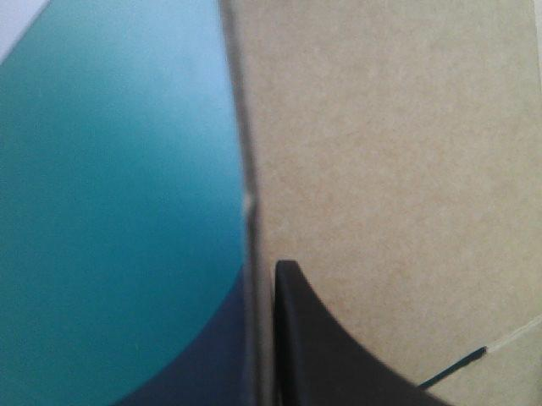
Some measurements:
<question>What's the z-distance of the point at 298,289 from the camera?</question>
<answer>Approximately 9.8 centimeters</answer>
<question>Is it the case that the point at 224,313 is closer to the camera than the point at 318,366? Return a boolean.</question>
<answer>False</answer>
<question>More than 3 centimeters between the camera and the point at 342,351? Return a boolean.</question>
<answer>True</answer>
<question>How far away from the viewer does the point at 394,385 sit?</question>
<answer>Approximately 6.3 centimeters</answer>
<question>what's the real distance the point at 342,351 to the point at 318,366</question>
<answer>Approximately 0.7 centimeters</answer>
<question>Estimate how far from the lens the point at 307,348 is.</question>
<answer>Approximately 7.4 centimeters</answer>
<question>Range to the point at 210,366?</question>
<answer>Approximately 6.9 centimeters</answer>
